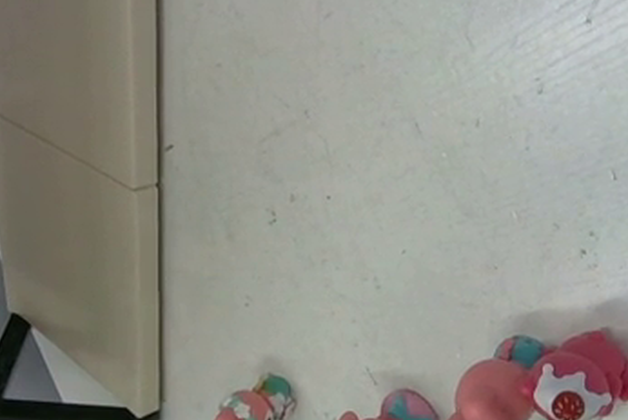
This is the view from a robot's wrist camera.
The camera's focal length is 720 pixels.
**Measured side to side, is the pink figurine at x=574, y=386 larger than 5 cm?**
no

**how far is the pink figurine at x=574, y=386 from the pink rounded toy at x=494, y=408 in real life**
about 4.2 cm

